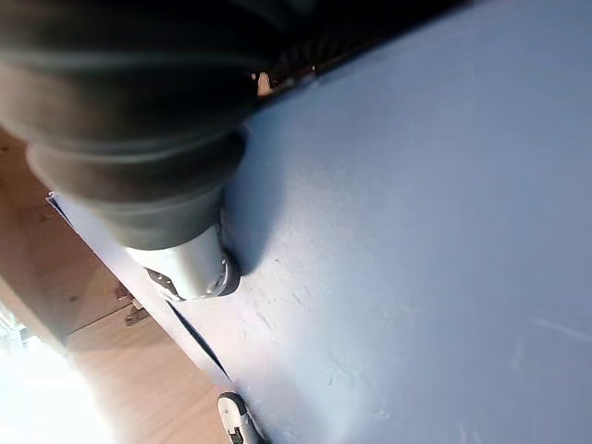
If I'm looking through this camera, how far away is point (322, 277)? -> 2.9 in
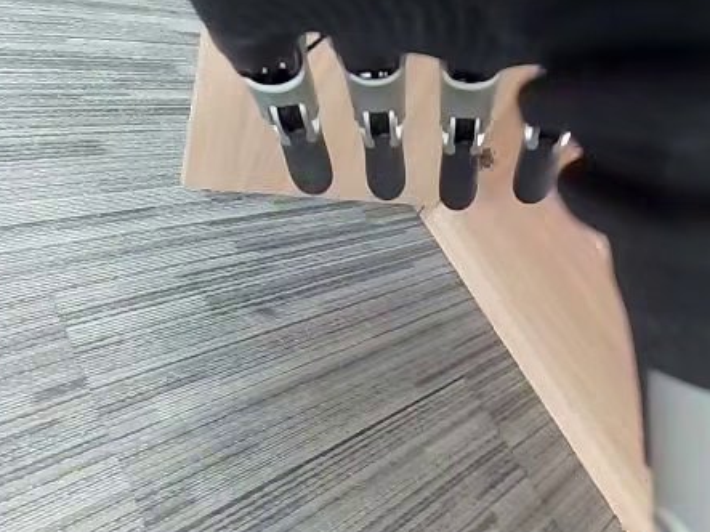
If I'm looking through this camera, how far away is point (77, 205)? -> 22.6 in
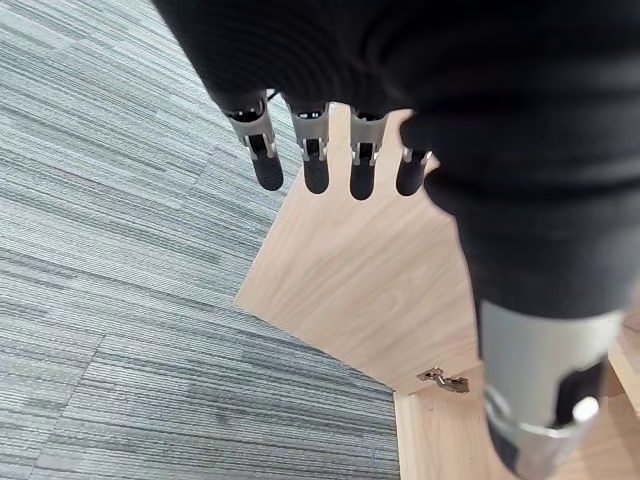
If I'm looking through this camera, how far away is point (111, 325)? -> 17.6 in
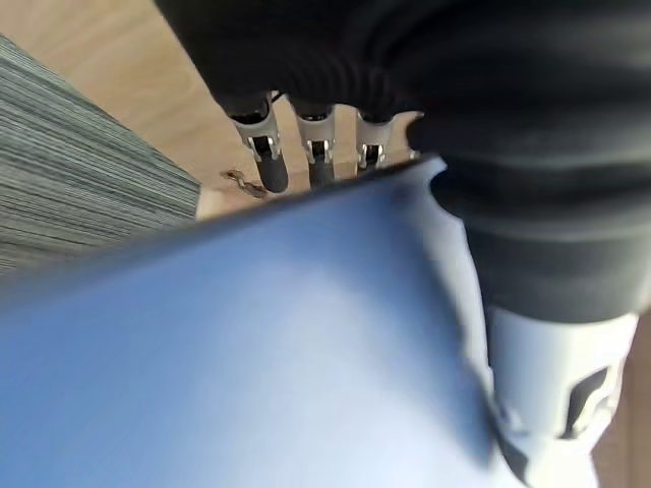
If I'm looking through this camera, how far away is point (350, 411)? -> 2.7 in
